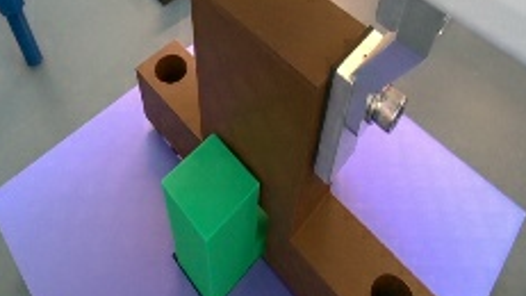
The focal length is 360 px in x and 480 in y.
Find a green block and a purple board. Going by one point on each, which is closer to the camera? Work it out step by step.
Green block: at (212, 206), depth ≈ 14.7 cm
Purple board: at (89, 265), depth ≈ 19.2 cm
Comparison: 14.7 < 19.2
Closer to the camera: green block
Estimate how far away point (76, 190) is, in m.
0.21
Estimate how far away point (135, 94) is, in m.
0.25
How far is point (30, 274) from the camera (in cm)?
18.8
